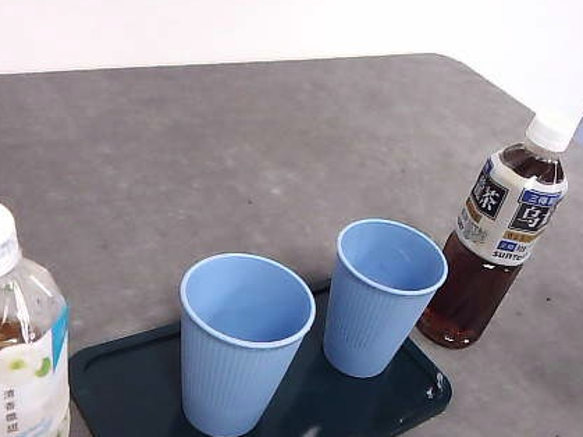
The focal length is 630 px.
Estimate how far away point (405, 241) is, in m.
0.49
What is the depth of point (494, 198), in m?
0.45
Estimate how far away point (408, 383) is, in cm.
52.0
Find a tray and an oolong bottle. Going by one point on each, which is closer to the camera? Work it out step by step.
Tray: at (144, 430), depth ≈ 42.4 cm
Oolong bottle: at (498, 237), depth ≈ 46.6 cm
Depths: 42.4 < 46.6
Closer: tray
